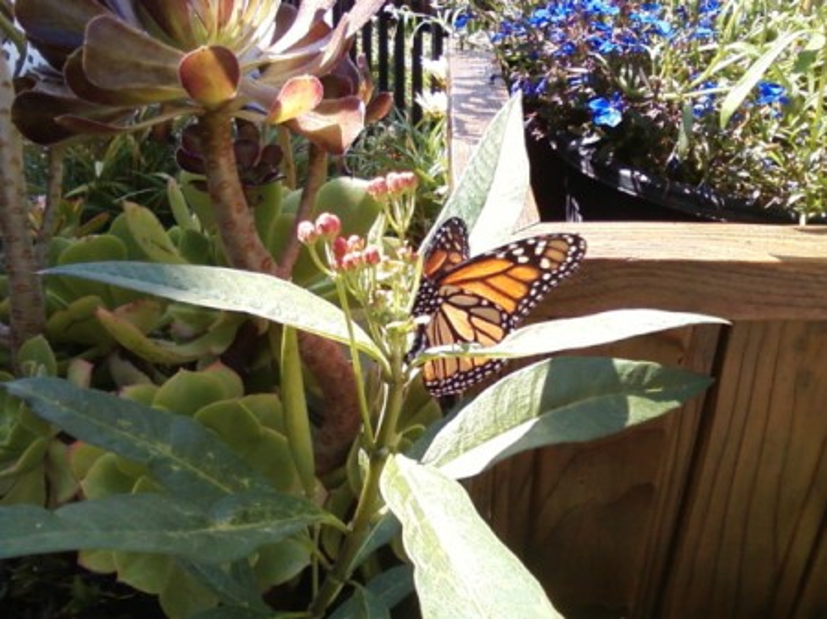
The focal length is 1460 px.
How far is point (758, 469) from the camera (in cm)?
69.7
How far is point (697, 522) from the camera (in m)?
0.720
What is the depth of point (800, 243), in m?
0.638
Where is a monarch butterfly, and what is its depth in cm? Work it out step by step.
Position in the image: (482, 296)
Endpoints: (408, 360), (566, 234)
Apparent size = sqrt((566 - 408)^2 + (360 - 234)^2) = 202 px
Real size ≈ 8.0 cm
Distance = focal length * real size / apparent size = 1460 * 8.0 / 202 = 57.8 cm
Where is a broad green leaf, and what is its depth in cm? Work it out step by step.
Position in the image: (226, 296)
Endpoints: (46, 270), (377, 348)
Apparent size = sqrt((377 - 46)^2 + (348 - 270)^2) = 340 px
Real size ≈ 11.9 cm
Distance = focal length * real size / apparent size = 1460 * 11.9 / 340 = 51.1 cm
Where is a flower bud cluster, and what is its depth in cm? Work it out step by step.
Position in the image: (366, 267)
Endpoints: (322, 213), (407, 316)
Apparent size = sqrt((407 - 322)^2 + (316 - 213)^2) = 134 px
Real size ≈ 4.7 cm
Distance = focal length * real size / apparent size = 1460 * 4.7 / 134 = 51.2 cm
